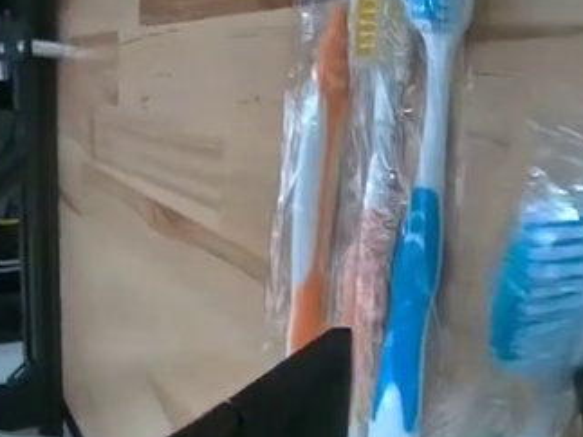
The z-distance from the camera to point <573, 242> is 8.4 centimeters.
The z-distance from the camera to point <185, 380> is 30.8 centimeters.
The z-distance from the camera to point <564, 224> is 8.5 centimeters.
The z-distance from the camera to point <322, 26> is 18.4 centimeters.
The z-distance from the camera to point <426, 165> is 13.9 centimeters.
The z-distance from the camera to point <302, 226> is 18.4 centimeters.
